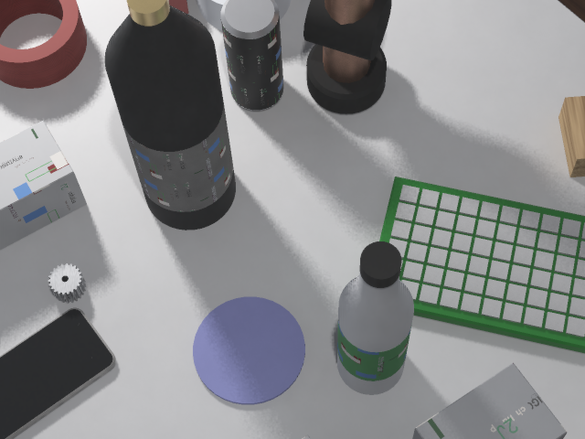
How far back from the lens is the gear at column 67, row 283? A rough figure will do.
1.10 m
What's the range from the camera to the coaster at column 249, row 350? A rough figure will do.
1.09 m
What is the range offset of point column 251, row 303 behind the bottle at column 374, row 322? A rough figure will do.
0.18 m
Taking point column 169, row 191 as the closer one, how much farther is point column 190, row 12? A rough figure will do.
0.18 m
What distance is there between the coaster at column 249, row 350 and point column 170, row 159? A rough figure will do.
0.19 m
